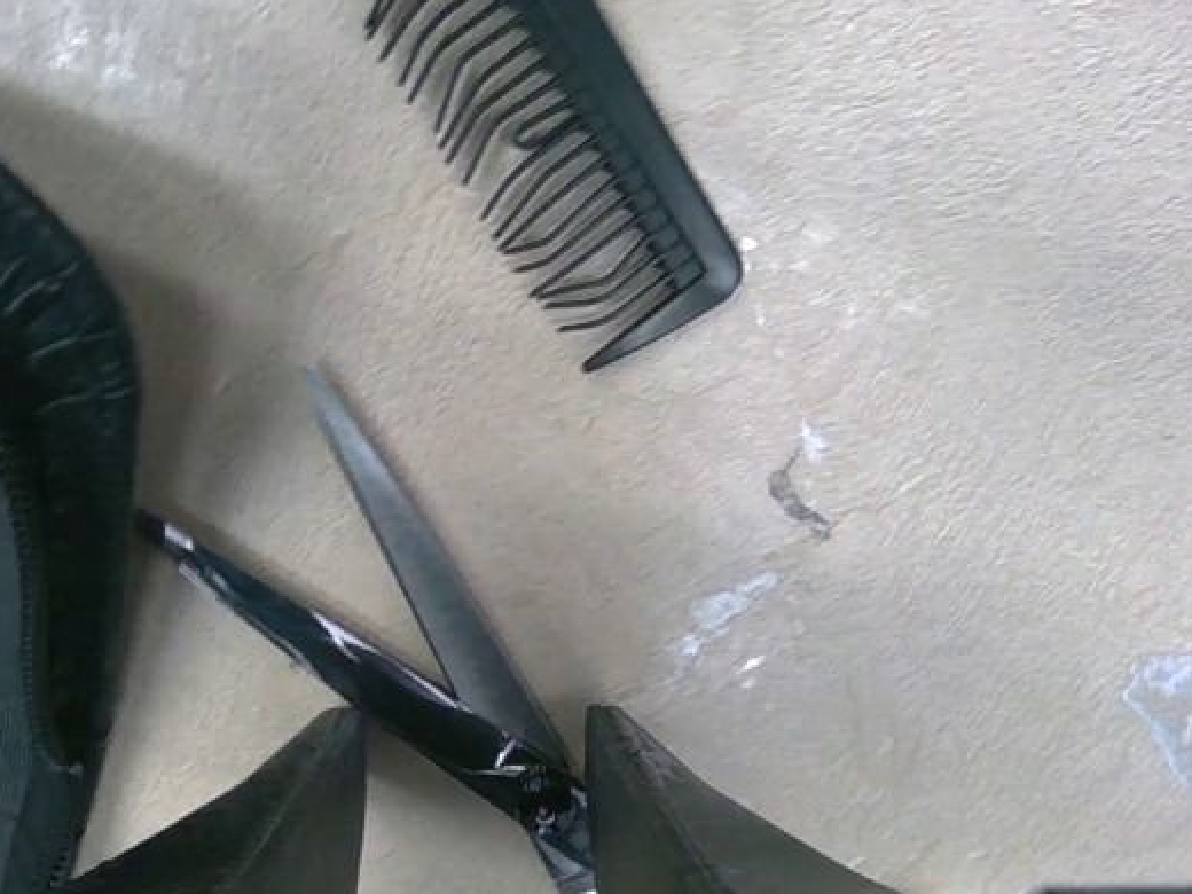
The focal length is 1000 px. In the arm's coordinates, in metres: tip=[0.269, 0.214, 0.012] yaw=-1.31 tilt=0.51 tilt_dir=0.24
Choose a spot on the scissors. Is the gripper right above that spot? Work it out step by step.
Scissors: at (475, 727)
Where the gripper would land: (478, 731)
Error right in the image: about 0.000 m
Error up in the image: about 0.000 m
Image right, in the arm's axes = (cos(yaw), sin(yaw)) = (cos(-1.31), sin(-1.31)) = (0.258, -0.966)
Image up, in the arm's axes = (-sin(yaw), cos(yaw)) = (0.966, 0.258)
Move = error right * image right + error up * image up = 0.000 * (0.258, -0.966) + 0.000 * (0.966, 0.258) = (0.000, 0.000) m
Target = tip + move = (0.269, 0.214) + (0.000, 0.000) = (0.269, 0.214) m
Length of the move = sqrt(0.000^2 + 0.000^2) = 0.000 m
Lined up (within 0.02 m)? 0.000 < 0.02, so yes
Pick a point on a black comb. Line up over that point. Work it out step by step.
Black comb: at (597, 212)
Where the gripper would land: (478, 731)
Error right in the image: about 0.015 m
Error up in the image: about 0.073 m
Image right, in the arm's axes = (cos(yaw), sin(yaw)) = (cos(-1.31), sin(-1.31)) = (0.258, -0.966)
Image up, in the arm's axes = (-sin(yaw), cos(yaw)) = (0.966, 0.258)
Move = error right * image right + error up * image up = 0.015 * (0.258, -0.966) + 0.073 * (0.966, 0.258) = (0.074, 0.004) m
Target = tip + move = (0.269, 0.214) + (0.074, 0.004) = (0.343, 0.218) m
Length of the move = sqrt(0.074^2 + 0.004^2) = 0.074 m
Lined up to begin with (within 0.02 m)? 0.074 >= 0.02, so no
